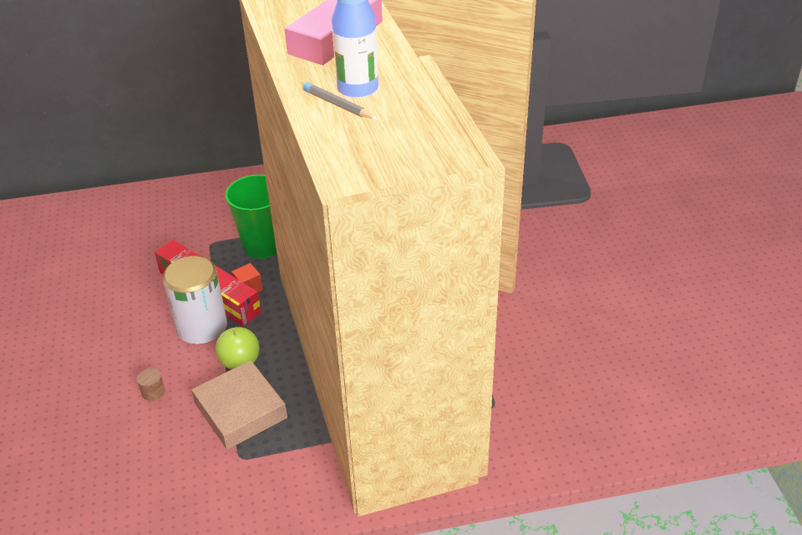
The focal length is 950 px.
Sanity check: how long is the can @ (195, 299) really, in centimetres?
Looks like 13 cm.
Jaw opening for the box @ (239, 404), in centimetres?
The box @ (239, 404): about 9 cm.
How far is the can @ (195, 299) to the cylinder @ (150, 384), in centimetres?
Around 13 cm.
